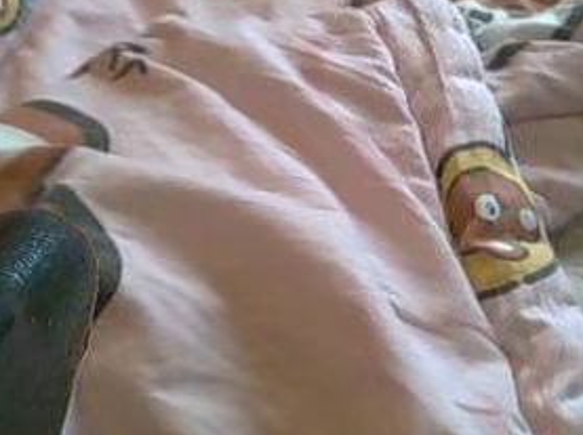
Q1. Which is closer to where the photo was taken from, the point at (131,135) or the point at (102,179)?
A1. point at (102,179)

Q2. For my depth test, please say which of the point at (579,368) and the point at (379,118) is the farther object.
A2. point at (379,118)

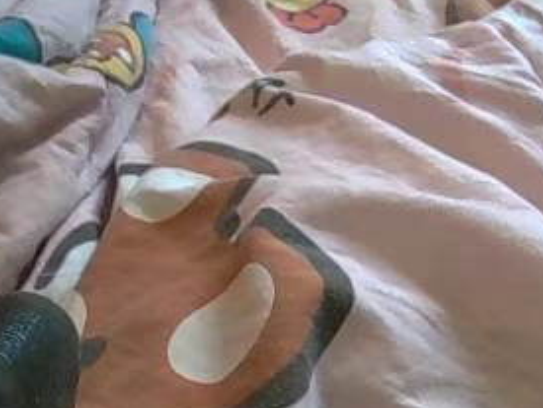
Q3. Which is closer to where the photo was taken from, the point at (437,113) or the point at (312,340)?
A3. point at (312,340)

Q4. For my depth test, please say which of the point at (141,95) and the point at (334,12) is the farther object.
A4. point at (334,12)

